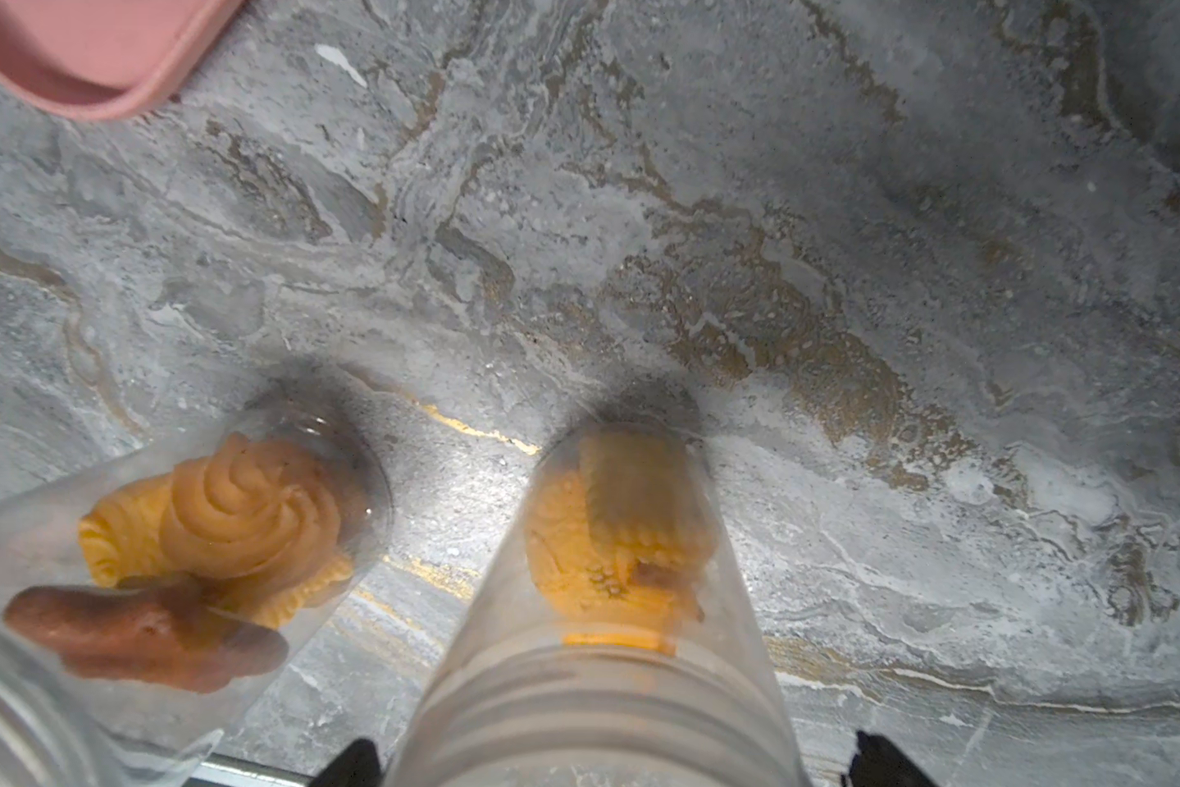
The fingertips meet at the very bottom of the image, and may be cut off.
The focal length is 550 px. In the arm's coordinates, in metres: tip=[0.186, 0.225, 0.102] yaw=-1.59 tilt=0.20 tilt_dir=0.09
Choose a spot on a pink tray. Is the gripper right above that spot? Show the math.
Pink tray: at (92, 47)
Going straight down, the gripper lands at: (633, 539)
Offset right in the image ≈ -0.149 m
Offset up in the image ≈ 0.135 m
Image right, in the arm's axes = (cos(yaw), sin(yaw)) = (cos(-1.59), sin(-1.59)) = (-0.019, -1.000)
Image up, in the arm's axes = (-sin(yaw), cos(yaw)) = (1.000, -0.019)
Move = offset right × image right + offset up × image up = -0.149 × (-0.019, -1.000) + 0.135 × (1.000, -0.019) = (0.138, 0.146) m
Target = tip + move = (0.186, 0.225) + (0.138, 0.146) = (0.324, 0.371) m
Length of the move = √(0.138² + 0.146²) = 0.201 m
Lined up (within 0.02 m)? 0.201 ≥ 0.02, so no
